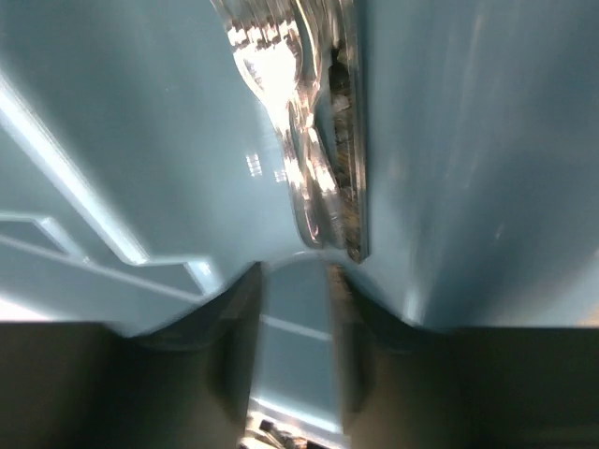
the surface at column 326, row 427 to the surface at column 97, row 128 straight line: 17.1 cm.
the surface at column 254, row 226 camera range: 21.0 cm.
range to the surface at column 500, row 173: 14.5 cm.
viewer distance to the surface at column 235, row 270: 21.4 cm.
camera range to the surface at column 210, row 36: 12.5 cm.
which farther the surface at column 326, row 427 or the surface at column 97, row 128: The surface at column 326, row 427.
3D distance between the surface at column 254, row 226 and the surface at column 235, row 270: 2.8 cm.
the surface at column 382, row 292 depth estimate: 22.4 cm.
